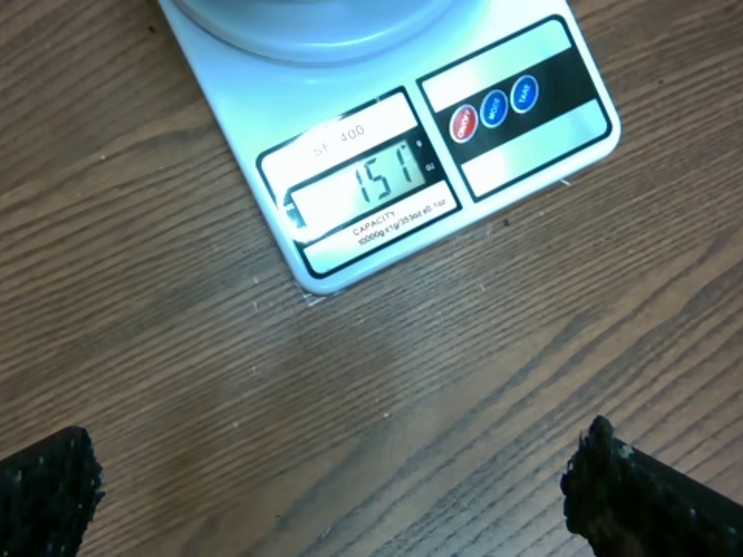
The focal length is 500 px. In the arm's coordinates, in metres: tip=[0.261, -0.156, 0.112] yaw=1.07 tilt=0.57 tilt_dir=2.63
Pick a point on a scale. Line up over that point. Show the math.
Scale: pixel (409, 110)
Where the gripper would land: (337, 391)
Gap right in the picture ≈ 0.028 m
Gap up in the picture ≈ 0.114 m
Picture right, in the arm's axes = (cos(yaw), sin(yaw)) = (cos(1.07), sin(1.07)) = (0.480, 0.877)
Picture up, in the arm's axes = (-sin(yaw), cos(yaw)) = (-0.877, 0.480)
Move = gap right · picture right + gap up · picture up = 0.028 · (0.480, 0.877) + 0.114 · (-0.877, 0.480) = (-0.087, 0.079) m
New position = tip + move = (0.261, -0.156) + (-0.087, 0.079) = (0.174, -0.077) m
Distance to move = √((-0.087)² + 0.079²) = 0.118 m
Lined up before moving (within 0.02 m)? 0.118 ≥ 0.02, so no
